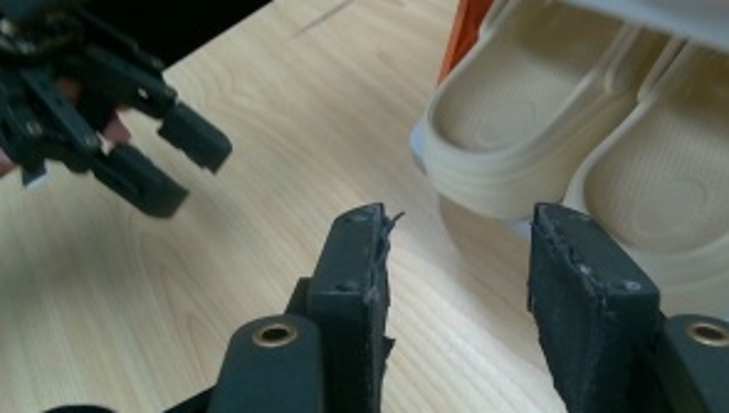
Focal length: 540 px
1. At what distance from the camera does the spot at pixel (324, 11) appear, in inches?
approx. 19.7 in
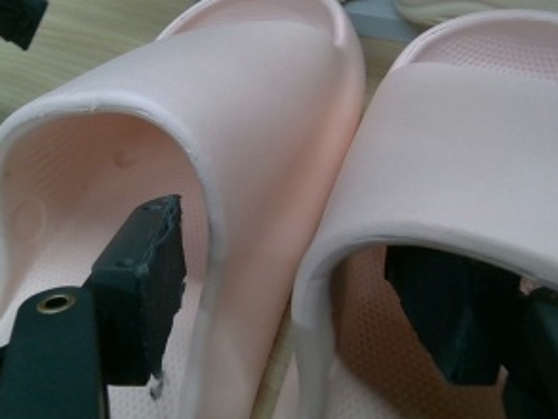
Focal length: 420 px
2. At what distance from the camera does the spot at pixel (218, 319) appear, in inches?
approx. 3.7 in
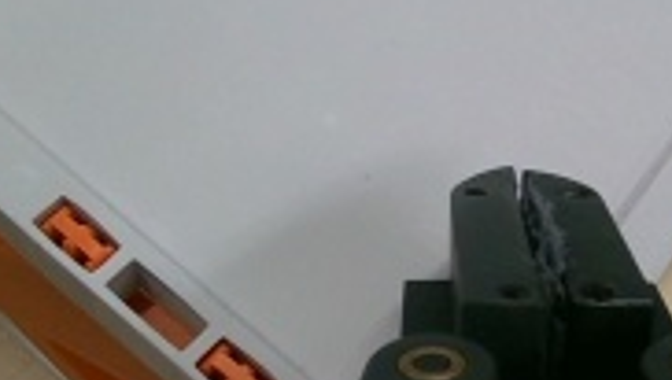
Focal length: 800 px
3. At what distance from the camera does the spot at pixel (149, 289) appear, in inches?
approx. 4.2 in
